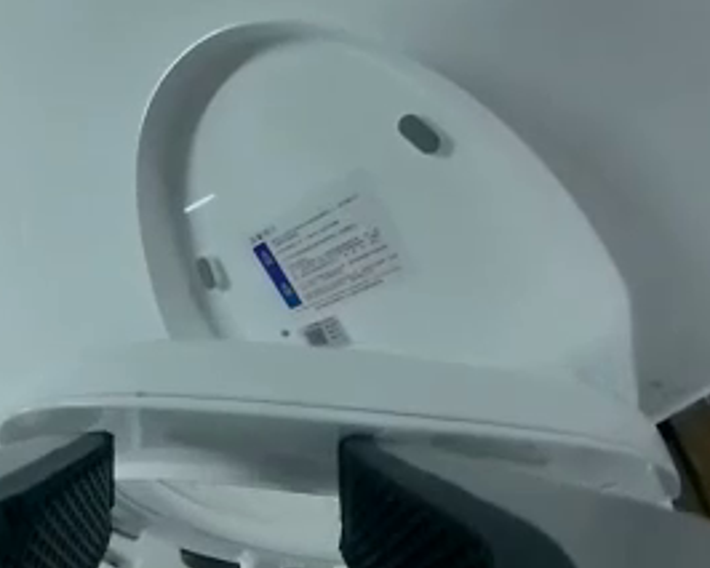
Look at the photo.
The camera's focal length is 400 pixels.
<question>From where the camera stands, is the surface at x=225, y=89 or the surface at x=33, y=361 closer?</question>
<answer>The surface at x=225, y=89.</answer>
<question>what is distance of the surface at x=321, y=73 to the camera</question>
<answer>Approx. 13 inches.</answer>
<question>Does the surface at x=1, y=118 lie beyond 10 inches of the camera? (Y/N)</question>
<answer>Y.</answer>
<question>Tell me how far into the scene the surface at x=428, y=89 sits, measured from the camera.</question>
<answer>Approx. 12 inches.</answer>
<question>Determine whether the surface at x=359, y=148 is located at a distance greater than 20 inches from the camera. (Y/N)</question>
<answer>N.</answer>
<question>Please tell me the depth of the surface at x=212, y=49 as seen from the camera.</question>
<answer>Approx. 12 inches.</answer>
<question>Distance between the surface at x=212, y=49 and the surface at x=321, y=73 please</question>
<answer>Approx. 4 inches.</answer>
